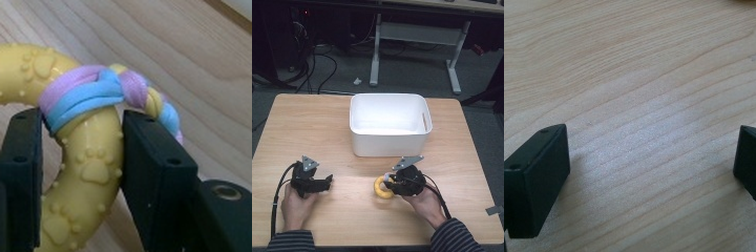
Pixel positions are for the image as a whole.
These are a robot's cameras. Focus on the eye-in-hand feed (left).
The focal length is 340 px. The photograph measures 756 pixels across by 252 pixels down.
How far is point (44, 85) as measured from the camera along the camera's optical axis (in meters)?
0.102

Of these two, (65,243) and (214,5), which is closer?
(65,243)

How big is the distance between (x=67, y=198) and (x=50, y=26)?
0.348ft

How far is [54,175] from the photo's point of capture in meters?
0.156

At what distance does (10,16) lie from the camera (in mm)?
168

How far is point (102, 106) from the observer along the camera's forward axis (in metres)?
0.099

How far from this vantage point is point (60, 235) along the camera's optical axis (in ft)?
0.302

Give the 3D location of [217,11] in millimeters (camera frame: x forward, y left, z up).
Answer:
(186, -45, 59)

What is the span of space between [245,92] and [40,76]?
105 millimetres

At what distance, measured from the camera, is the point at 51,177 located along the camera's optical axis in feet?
0.511

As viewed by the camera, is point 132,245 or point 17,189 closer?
point 17,189

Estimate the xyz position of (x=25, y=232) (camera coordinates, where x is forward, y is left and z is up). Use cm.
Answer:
(7.6, 2.4, -2.5)

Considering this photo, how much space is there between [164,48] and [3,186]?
124 mm

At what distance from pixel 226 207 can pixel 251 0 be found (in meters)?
0.122

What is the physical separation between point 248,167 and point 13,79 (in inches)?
4.22

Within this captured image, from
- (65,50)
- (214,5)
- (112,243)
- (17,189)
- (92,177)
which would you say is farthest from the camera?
(214,5)

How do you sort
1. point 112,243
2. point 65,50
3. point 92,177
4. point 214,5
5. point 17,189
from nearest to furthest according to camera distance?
point 17,189
point 92,177
point 112,243
point 65,50
point 214,5

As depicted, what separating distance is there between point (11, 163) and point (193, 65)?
12.1 centimetres

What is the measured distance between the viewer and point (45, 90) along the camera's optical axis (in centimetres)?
10.1

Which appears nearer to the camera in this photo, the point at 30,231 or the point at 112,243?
the point at 30,231

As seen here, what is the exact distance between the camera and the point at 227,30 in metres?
0.182

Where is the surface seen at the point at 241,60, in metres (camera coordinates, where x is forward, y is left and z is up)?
(0.176, -0.054, 0.031)

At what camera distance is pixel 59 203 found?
3.70 inches
